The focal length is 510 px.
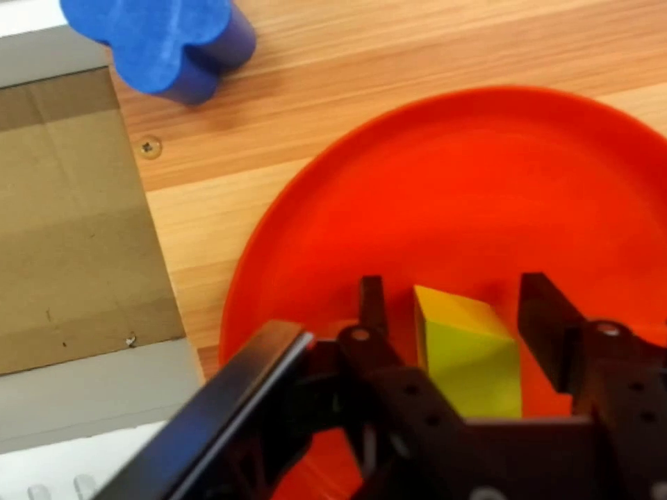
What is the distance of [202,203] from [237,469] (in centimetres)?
11.1

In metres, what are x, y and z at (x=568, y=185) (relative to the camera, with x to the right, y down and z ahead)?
(0.082, -0.023, 0.173)

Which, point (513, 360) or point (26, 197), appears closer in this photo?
point (513, 360)

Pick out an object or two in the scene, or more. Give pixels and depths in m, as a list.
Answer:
- orange-red plate (484, 173): 0.174 m

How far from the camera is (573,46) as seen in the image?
0.168 metres

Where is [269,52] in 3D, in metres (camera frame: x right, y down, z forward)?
(-0.021, -0.066, 0.173)

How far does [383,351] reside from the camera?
0.117m

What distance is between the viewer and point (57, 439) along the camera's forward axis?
22.1cm

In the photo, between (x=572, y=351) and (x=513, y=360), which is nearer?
(x=572, y=351)

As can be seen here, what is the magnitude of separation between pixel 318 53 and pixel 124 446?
17.0 centimetres

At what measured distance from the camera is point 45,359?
0.309 metres

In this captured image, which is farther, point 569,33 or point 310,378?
point 569,33

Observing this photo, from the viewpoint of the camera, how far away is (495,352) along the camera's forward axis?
0.494ft

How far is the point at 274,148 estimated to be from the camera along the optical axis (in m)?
0.179

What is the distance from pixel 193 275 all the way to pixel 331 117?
0.076 m

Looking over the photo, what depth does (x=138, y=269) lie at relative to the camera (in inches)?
11.53

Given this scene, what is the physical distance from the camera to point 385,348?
11.9 cm

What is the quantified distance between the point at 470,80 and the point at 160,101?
0.106 metres
